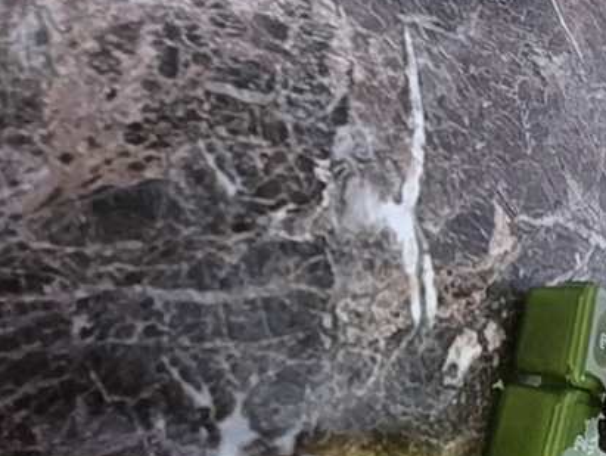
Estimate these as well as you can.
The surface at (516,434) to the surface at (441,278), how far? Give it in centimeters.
They're about 5.0 centimetres apart.
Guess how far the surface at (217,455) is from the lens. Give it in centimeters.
8.5 centimetres, roughly.
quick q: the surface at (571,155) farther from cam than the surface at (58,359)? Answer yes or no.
Yes
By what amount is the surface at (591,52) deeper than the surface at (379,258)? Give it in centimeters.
It's 7.3 centimetres farther away.
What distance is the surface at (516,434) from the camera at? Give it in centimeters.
12.2 centimetres.
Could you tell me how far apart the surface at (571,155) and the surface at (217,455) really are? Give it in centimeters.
It's about 15.3 centimetres.
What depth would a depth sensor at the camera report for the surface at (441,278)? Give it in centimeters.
It's 11.9 centimetres away.
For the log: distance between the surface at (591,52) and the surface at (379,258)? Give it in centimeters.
~15.1 centimetres
